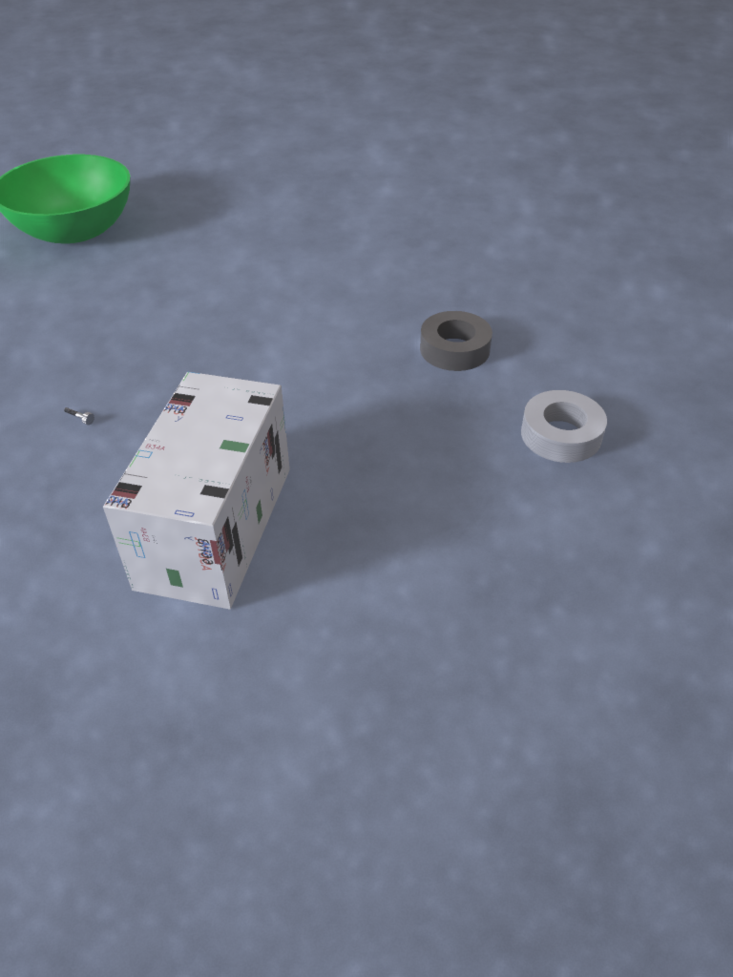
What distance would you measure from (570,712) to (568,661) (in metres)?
0.033

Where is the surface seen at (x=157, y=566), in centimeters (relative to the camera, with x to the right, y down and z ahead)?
(-12.5, 4.6, 48.3)

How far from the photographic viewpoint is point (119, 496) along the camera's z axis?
0.457 metres

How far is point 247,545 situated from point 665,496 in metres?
0.290

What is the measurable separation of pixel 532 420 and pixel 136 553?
0.965 ft

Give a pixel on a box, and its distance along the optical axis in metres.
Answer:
(201, 489), 0.461 metres

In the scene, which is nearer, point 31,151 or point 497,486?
point 497,486

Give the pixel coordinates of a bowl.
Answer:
(63,195)

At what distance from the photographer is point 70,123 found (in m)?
1.020

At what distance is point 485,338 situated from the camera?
663 mm

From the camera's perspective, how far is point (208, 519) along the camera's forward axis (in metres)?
0.445

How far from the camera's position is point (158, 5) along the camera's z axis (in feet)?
4.481

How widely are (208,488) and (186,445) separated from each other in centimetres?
4.0

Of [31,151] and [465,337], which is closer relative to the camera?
[465,337]

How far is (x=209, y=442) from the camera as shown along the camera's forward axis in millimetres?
489

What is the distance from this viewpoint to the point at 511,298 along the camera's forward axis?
2.425ft

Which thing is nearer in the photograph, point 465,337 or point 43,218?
point 465,337

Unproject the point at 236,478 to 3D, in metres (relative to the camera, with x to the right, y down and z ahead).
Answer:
(-0.075, -0.006, 0.468)

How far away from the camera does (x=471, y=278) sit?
763 mm
